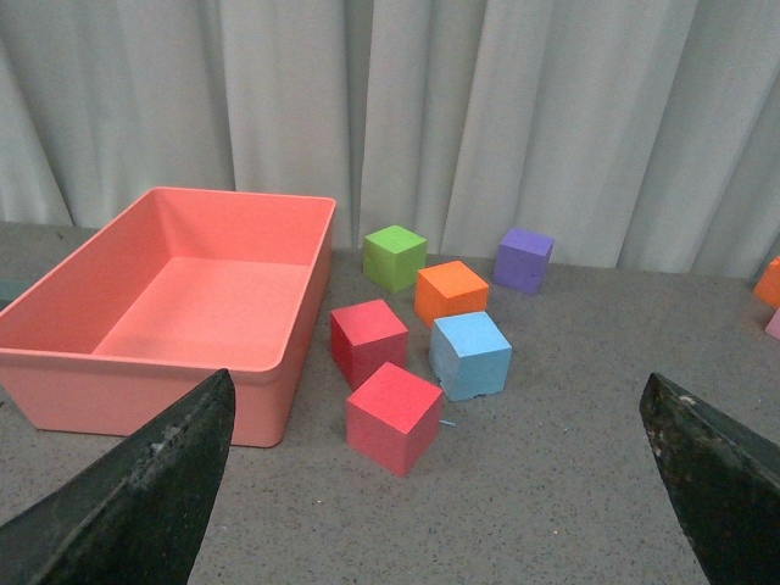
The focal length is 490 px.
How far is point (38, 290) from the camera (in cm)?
42.5
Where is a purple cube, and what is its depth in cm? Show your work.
Position in the image: (524, 250)
Opposite edges: (513, 287), (531, 232)
Size in pixels = sqrt((531 - 513)**2 + (287 - 232)**2) = 58 px
Actual size ~ 7.9 cm
Distance from the camera = focal length * actual size / size in pixels = 490 * 7.9 / 58 = 66.7 cm
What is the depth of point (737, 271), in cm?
72.2
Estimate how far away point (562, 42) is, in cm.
57.1
